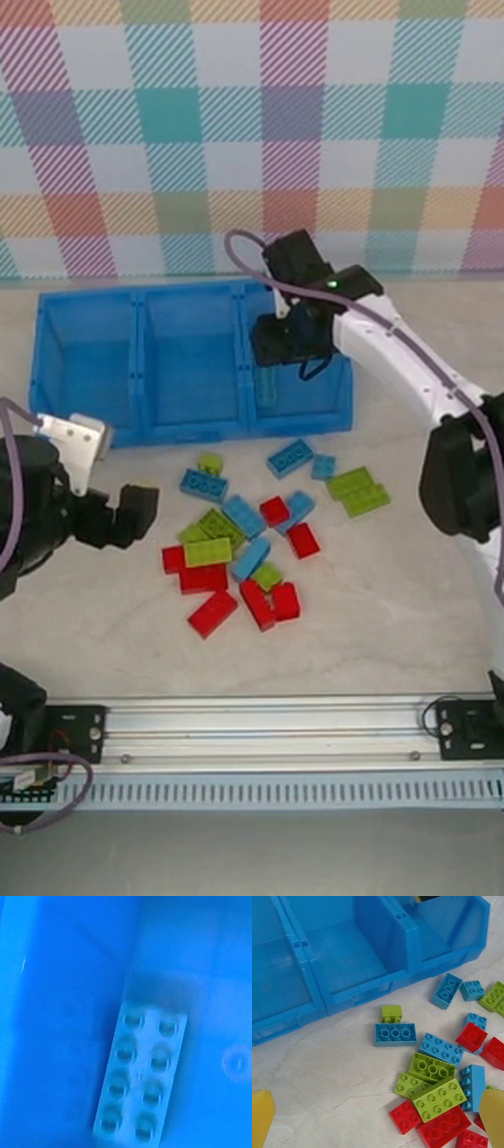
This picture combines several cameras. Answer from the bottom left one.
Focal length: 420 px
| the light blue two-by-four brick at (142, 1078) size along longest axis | 6.5 centimetres |
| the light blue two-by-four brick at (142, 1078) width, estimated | 3.1 centimetres |
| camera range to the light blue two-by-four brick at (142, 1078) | 19.0 centimetres |
